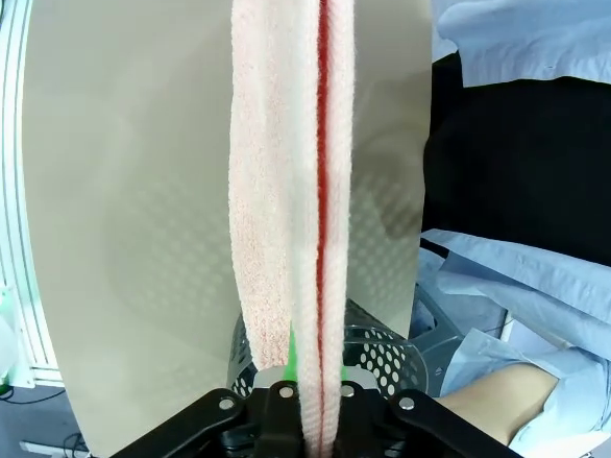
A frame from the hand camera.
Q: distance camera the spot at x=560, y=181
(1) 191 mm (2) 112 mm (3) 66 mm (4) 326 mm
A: 4
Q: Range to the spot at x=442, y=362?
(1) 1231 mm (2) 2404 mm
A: 1
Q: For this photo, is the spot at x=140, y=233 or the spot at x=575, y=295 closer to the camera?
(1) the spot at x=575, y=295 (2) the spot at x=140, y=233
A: 1
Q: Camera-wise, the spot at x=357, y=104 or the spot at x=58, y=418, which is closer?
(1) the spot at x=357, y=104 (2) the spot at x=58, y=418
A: 1
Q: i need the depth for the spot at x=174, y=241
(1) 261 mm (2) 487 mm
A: 2
